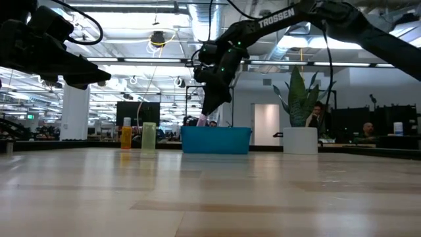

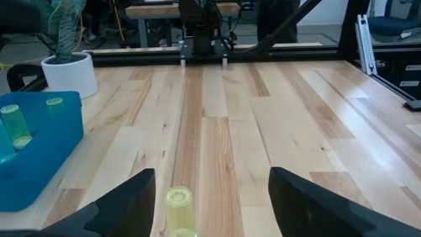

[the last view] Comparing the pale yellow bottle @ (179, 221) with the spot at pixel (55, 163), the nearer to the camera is the pale yellow bottle @ (179, 221).
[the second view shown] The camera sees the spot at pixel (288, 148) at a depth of 39 centimetres.
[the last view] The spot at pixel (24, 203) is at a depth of 27 centimetres.
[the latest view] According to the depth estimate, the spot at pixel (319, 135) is 42 centimetres from the camera.
